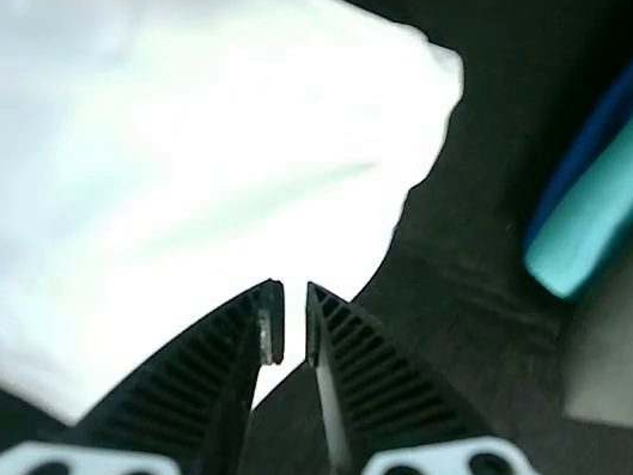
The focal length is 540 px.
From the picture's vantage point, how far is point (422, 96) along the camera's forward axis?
0.689 ft

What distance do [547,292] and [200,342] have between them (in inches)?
7.31

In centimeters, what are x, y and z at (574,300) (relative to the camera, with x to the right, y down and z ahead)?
(10.0, 2.5, 21.1)

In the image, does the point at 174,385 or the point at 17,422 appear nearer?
the point at 174,385

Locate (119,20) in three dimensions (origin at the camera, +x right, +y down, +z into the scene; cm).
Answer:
(-7.3, -8.0, 19.8)

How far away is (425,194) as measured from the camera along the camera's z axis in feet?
0.742

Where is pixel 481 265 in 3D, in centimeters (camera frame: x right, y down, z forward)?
(7.3, 1.2, 23.8)

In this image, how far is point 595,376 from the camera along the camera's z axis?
0.671 ft

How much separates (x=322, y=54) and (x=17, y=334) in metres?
0.171

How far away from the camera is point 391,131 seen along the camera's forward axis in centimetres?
21.5

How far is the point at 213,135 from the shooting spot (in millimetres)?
210

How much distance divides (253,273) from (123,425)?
0.135 meters

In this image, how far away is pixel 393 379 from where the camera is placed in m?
0.099

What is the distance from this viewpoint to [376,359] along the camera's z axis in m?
0.104

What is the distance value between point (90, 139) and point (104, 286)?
0.195ft

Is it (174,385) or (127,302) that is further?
(127,302)

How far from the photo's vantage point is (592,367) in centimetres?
20.4

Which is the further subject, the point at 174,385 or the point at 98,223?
the point at 98,223

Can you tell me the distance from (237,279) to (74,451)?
145mm

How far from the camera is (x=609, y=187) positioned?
0.193 metres

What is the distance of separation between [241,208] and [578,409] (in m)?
0.153
